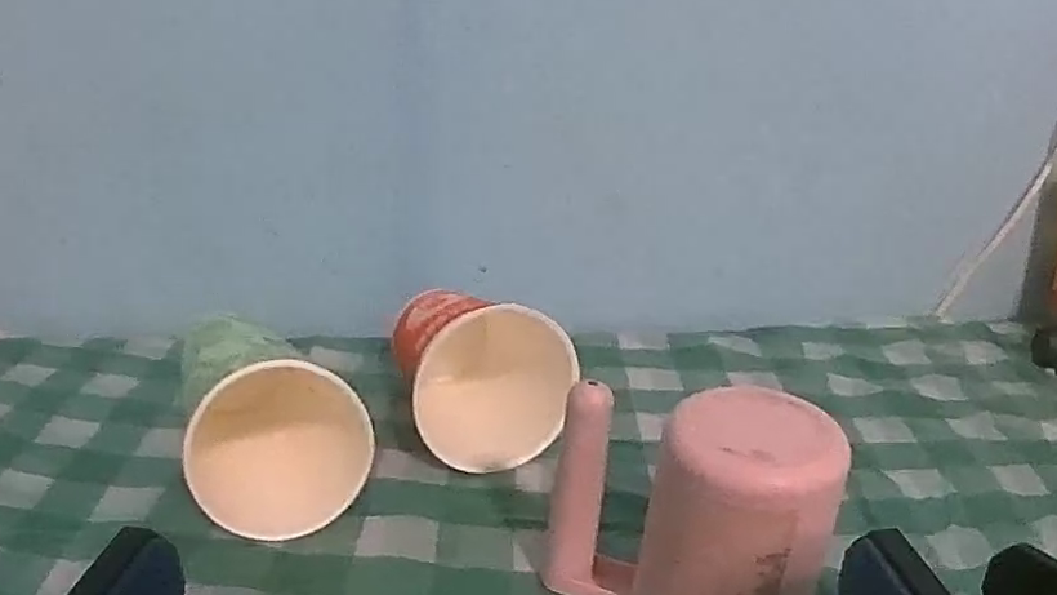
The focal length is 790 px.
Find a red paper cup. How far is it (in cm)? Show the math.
Location: (494, 371)
Endpoints: (460, 469), (496, 302)
Span in the image = √((496 − 460)² + (469 − 302)²) = 171 px
Actual span ≈ 8.9 cm
Depth = focal length × actual span / span in the image = 790 × 8.9 / 171 = 41.1 cm
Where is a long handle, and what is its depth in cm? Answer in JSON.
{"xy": [587, 423], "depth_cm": 29.0}
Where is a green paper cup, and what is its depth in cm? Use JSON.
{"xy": [279, 442], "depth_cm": 38.1}
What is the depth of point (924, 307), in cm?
59.4
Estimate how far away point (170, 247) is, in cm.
52.5
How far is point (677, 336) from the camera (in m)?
0.567
